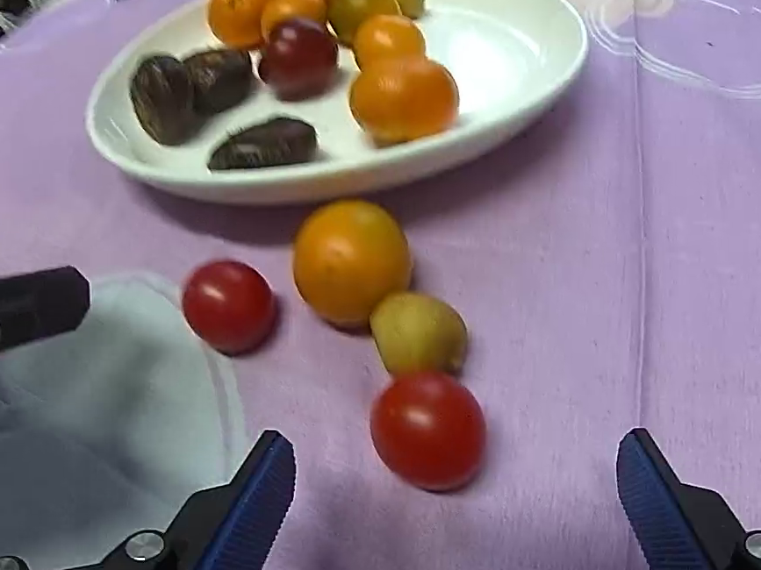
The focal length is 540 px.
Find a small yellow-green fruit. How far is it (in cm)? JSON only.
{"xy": [420, 331], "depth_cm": 14.5}
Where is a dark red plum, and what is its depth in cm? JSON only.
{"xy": [297, 56], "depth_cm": 23.1}
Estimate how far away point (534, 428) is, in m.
0.150
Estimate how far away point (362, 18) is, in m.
0.260
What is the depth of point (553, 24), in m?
0.256
